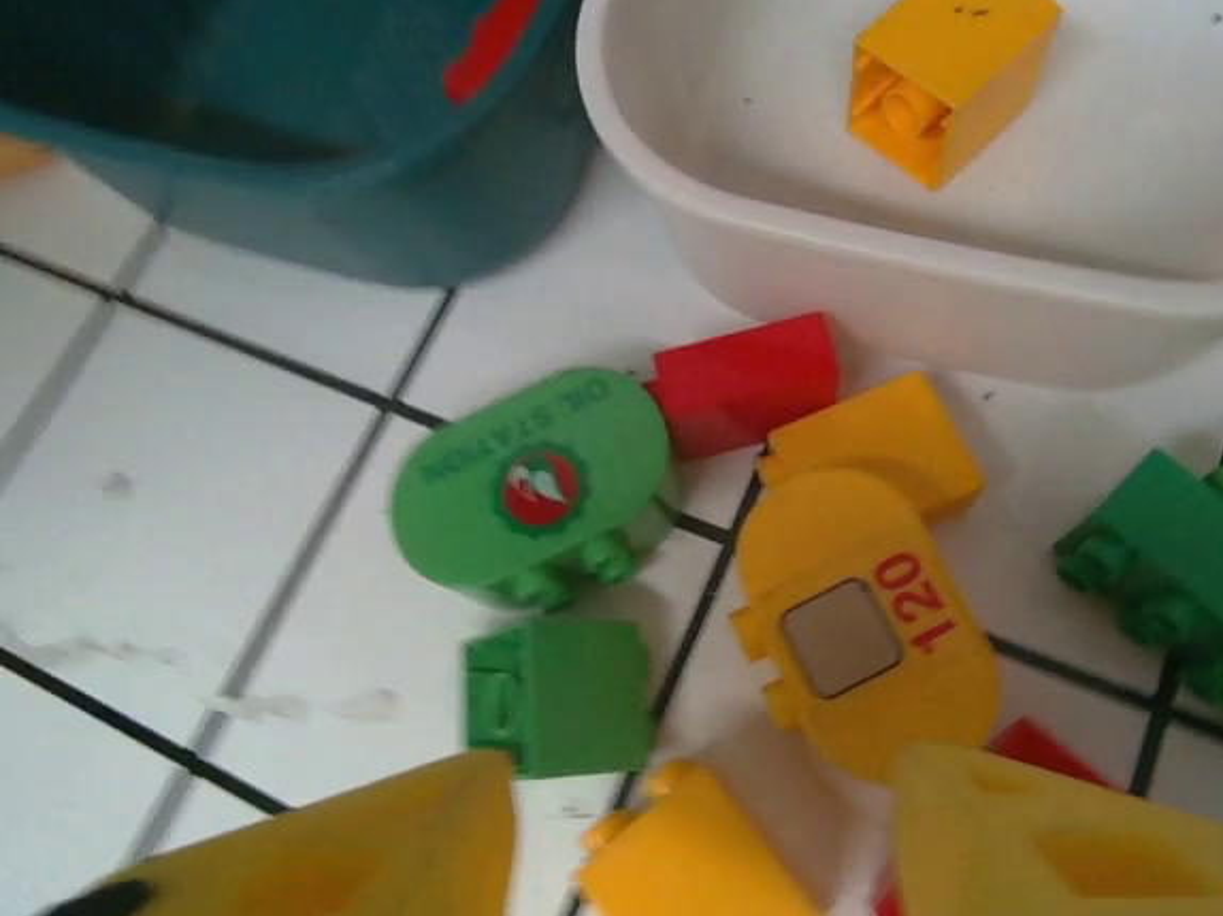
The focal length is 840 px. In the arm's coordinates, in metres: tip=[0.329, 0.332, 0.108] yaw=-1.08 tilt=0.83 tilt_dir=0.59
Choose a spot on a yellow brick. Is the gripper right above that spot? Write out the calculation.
Yellow brick: pixel (704, 889)
Going straight down, the gripper lands at: (740, 795)
Offset right in the image ~ -0.007 m
Offset up in the image ~ -0.015 m
Image right, in the arm's axes = (cos(yaw), sin(yaw)) = (cos(-1.08), sin(-1.08)) = (0.471, -0.882)
Image up, in the arm's axes = (-sin(yaw), cos(yaw)) = (0.882, 0.471)
Move = offset right * image right + offset up * image up = -0.007 * (0.471, -0.882) + (-0.015) * (0.882, 0.471) = (-0.017, -0.001) m
New position = tip + move = (0.329, 0.332) + (-0.017, -0.001) = (0.312, 0.331) m
Length of the move = sqrt((-0.017)**2 + (-0.001)**2) = 0.017 m
Lined up (within 0.02 m)? 0.017 < 0.02, so yes
